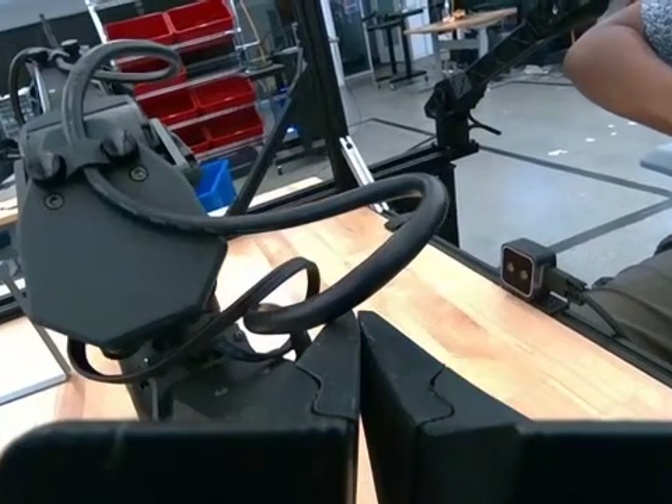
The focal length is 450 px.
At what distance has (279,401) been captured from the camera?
0.210 feet

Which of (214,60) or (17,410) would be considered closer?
(17,410)

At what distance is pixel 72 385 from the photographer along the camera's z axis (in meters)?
0.495

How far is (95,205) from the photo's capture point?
151 millimetres

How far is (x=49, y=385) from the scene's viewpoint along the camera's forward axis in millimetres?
501

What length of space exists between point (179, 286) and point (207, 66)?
383.0cm

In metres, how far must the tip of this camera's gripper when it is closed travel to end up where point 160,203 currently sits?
0.092

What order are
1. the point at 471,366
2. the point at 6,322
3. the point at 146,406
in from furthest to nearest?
the point at 6,322 → the point at 471,366 → the point at 146,406

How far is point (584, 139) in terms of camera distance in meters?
3.208

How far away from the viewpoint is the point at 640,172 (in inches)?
100.97

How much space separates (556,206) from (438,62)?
338.2 cm

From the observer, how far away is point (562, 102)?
4.085 meters

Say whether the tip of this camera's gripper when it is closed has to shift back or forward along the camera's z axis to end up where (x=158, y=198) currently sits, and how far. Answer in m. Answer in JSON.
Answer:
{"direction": "forward", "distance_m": 0.050}

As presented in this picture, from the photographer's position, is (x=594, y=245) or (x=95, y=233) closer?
(x=95, y=233)

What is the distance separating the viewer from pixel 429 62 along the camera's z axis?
17.603ft

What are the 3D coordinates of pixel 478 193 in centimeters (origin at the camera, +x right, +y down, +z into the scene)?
(86.6, -35.5, 281.6)

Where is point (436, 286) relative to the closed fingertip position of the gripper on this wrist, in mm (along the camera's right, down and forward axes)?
(108, 19, 409)

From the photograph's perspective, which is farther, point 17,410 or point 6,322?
point 6,322

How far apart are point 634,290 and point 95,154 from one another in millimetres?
682

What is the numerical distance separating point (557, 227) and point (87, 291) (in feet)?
7.914

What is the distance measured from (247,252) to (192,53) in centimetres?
331.8

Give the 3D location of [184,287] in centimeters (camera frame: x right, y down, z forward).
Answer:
(-5.2, 1.2, 15.3)

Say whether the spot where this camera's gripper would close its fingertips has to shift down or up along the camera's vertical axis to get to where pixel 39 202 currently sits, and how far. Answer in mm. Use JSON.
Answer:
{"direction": "up", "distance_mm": 37}

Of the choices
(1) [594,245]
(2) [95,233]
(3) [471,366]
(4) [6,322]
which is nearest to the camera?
(2) [95,233]

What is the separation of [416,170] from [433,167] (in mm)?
36

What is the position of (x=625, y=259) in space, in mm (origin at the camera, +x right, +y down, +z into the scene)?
(1189, 32, 1908)

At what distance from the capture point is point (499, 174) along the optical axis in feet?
9.863
